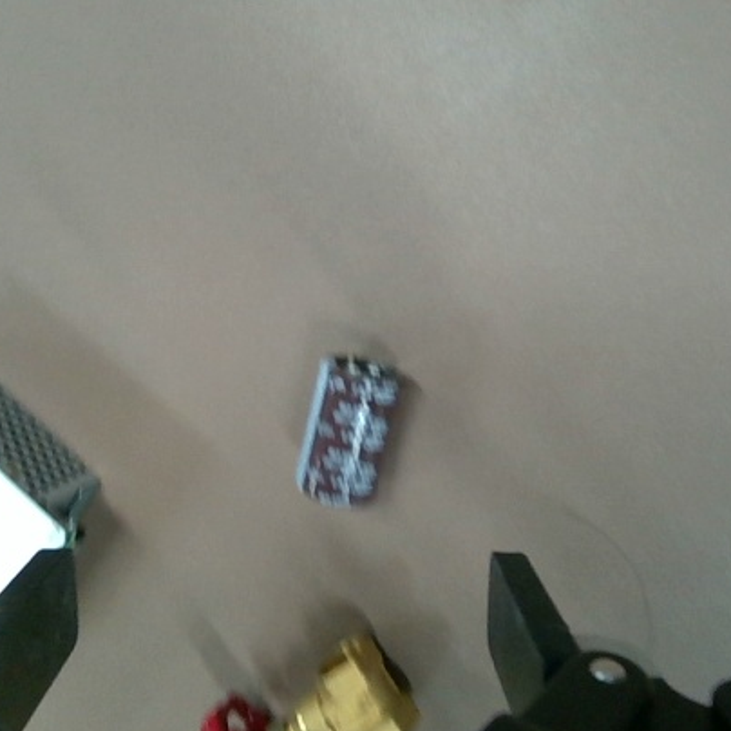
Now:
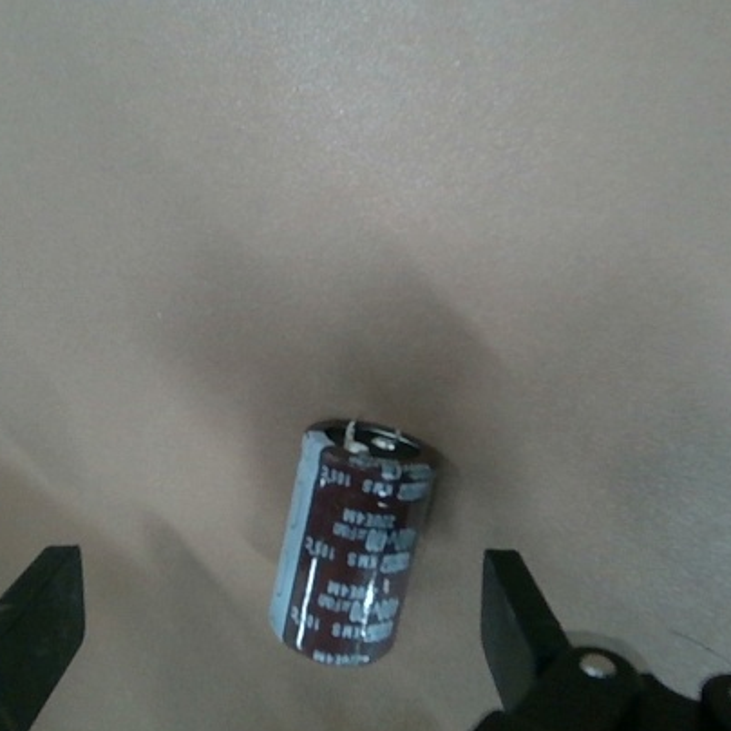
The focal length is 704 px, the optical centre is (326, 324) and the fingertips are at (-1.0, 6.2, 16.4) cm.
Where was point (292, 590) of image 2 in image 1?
[308, 455]
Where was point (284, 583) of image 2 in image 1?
[305, 451]
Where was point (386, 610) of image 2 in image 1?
[367, 476]
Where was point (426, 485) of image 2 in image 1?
[395, 396]
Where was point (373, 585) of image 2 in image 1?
[358, 456]
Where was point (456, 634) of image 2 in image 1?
[421, 504]
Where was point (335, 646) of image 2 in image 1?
[333, 493]
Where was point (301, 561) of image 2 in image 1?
[314, 437]
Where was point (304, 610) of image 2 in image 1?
[314, 468]
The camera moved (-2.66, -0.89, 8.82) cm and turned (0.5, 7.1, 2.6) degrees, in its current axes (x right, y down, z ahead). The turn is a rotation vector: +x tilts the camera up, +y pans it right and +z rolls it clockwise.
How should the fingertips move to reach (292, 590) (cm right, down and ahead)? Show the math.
In image 1: (308, 455)
Lens distortion: small
Corrected for the turn = (308, 455) rotated by (-0.5, -7.1, -2.6) degrees = (226, 465)
Shift in y = 465 − 590 = -125 px
Pixels from centre = 465 − 324 = 141 px
Depth = (focal length × move down − pixels from centre × move ahead) ÷ shift = (704 × (-0.89) − 141 × 8.82) ÷ (-125) = (-626.56 − 1243.62) ÷ (-125) = -1870.18 ÷ (-125) = 15.0 cm
Right of the camera = (x − centre x) × depth ÷ focal length = (292 − 326) × 15.0 ÷ 704 = -0.7 cm
Down from the camera = (y − centre y) × depth ÷ focal length = (590 − 324) × 15.0 ÷ 704 = 5.7 cm
From the fingertips = (right, down, depth) − fingertips = (-0.7, 5.7, 15.0) − (-1.0, 6.2, 16.4) = (0.3, -0.5, -1.4) cm
Between the fingers? yes
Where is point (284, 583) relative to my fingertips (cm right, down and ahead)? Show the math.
In image 1: (305, 451)
Lens distortion: small
Corrected for the turn = (305, 451) rotated by (-0.5, -7.1, -2.6) degrees = (223, 462)
Shift in y = 462 − 583 = -121 px
Pixels from centre = 462 − 324 = 138 px
Depth = (focal length × move down − pixels from centre × move ahead) ÷ shift = (704 × (-0.89) − 138 × 8.82) ÷ (-121) = (-626.56 − 1217.16) ÷ (-121) = -1843.72 ÷ (-121) = 15.2 cm
Right of the camera = (x − centre x) × depth ÷ focal length = (284 − 326) × 15.2 ÷ 704 = -0.9 cm
Down from the camera = (y − centre y) × depth ÷ focal length = (583 − 324) × 15.2 ÷ 704 = 5.6 cm
From the fingertips = (right, down, depth) − fingertips = (-0.9, 5.6, 15.2) − (-1.0, 6.2, 16.4) = (0.1, -0.6, -1.2) cm
Between the fingers? yes
